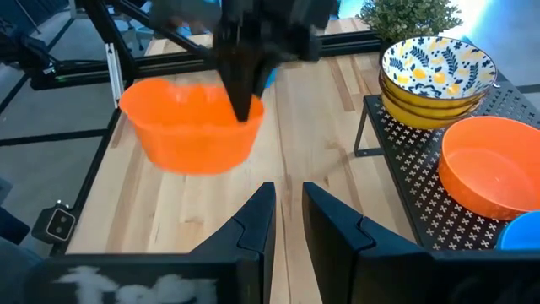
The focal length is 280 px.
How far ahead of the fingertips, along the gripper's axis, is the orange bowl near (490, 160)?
about 20.1 cm
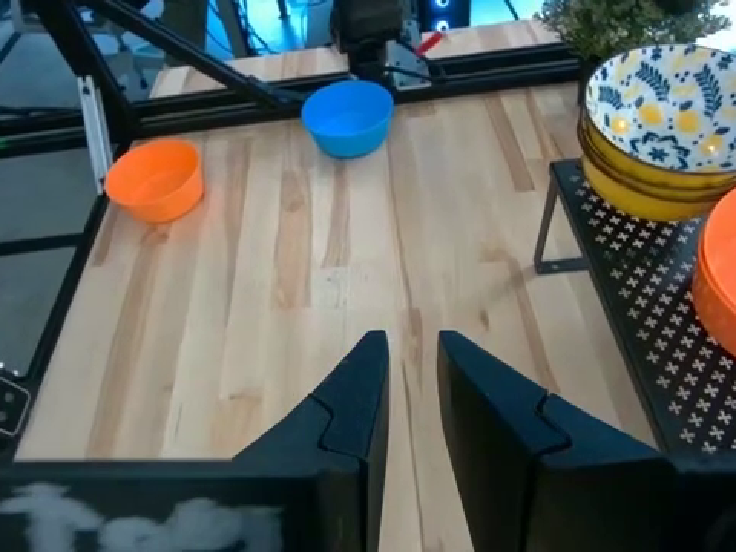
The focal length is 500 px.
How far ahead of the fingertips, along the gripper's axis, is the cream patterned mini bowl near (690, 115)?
about 27.6 cm
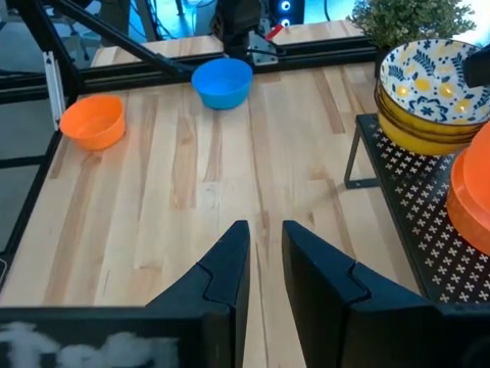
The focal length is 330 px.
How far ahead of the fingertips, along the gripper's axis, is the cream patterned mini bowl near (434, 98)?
about 27.4 cm
